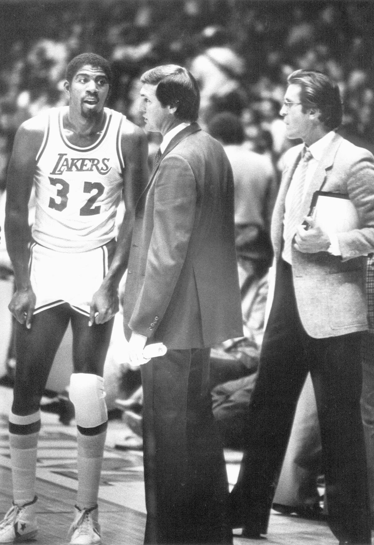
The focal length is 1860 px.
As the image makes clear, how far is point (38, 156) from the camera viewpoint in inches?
272

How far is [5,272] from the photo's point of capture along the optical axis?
10.3m

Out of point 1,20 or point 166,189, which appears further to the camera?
point 1,20

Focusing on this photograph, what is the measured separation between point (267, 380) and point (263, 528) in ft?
1.89

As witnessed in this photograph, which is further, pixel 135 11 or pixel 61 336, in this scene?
pixel 135 11

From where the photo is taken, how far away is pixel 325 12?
7996 mm

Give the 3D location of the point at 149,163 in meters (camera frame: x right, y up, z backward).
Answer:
(-0.19, 0.57, -9.65)

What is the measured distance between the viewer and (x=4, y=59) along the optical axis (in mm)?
7797

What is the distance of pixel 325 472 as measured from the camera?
682 centimetres

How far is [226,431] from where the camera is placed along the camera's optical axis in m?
9.64

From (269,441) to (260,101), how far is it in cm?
436

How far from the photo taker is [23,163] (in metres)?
6.90

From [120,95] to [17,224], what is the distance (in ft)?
3.57

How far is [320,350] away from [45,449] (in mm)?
3047

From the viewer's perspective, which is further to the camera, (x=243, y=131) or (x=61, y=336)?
(x=243, y=131)

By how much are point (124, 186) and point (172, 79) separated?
681 mm

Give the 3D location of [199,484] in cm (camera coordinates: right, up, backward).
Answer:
(4, -75, -659)

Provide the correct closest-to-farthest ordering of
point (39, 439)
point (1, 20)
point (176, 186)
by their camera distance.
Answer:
1. point (176, 186)
2. point (1, 20)
3. point (39, 439)

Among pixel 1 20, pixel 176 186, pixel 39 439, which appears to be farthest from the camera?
pixel 39 439

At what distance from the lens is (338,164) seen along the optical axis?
22.2ft

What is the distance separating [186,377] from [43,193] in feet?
3.14

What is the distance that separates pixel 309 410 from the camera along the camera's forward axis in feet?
26.7

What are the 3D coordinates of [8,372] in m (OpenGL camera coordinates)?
(-1.03, -0.57, -10.72)
